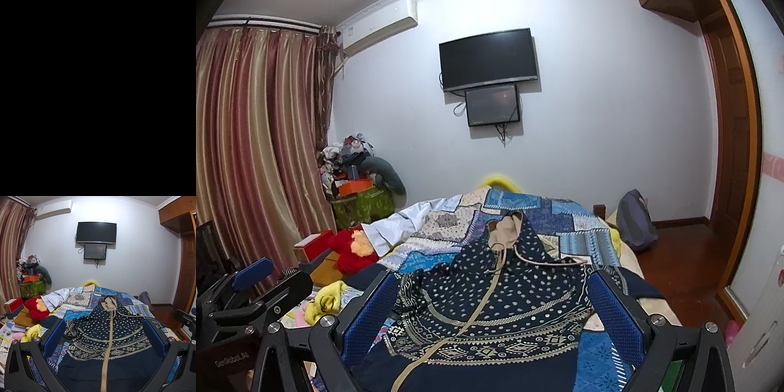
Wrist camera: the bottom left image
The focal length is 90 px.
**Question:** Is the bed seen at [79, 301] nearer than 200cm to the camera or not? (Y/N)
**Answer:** Y

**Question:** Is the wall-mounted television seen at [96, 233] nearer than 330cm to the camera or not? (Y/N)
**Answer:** Y

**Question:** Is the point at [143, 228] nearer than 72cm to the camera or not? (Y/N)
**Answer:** N

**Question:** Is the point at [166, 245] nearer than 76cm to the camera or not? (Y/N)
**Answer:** N

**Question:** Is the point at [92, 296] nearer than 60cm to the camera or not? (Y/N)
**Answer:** N

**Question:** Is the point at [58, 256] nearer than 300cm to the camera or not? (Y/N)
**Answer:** Y

